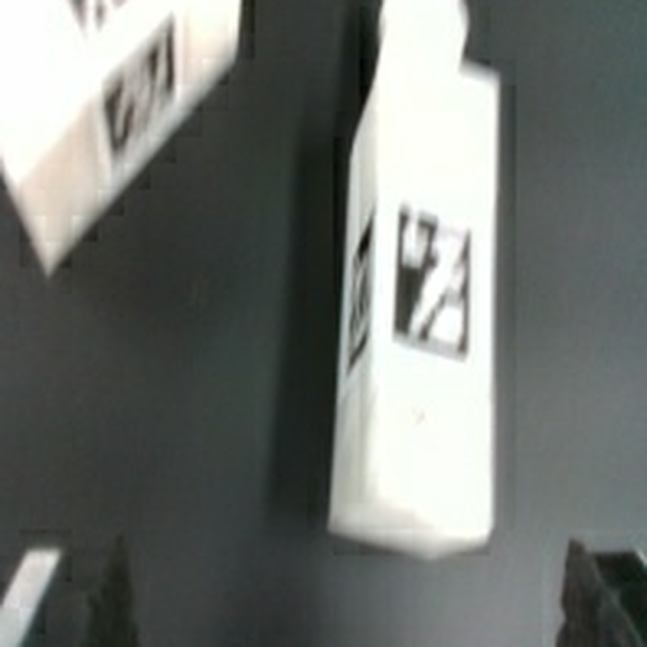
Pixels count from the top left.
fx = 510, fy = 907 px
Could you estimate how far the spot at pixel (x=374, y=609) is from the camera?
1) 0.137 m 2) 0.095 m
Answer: 1
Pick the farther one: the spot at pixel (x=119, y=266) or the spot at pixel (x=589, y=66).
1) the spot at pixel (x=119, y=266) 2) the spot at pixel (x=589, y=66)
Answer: 2
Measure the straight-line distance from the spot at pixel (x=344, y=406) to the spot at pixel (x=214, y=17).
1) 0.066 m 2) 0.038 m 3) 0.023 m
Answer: 1
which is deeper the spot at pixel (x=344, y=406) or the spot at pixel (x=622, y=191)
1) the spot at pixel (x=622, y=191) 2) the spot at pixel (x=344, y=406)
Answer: 1
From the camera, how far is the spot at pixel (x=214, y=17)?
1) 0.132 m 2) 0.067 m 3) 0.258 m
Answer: 1
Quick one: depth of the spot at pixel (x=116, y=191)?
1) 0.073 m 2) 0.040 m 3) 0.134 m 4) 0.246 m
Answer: 3
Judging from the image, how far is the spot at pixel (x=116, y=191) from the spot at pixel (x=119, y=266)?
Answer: 0.011 m
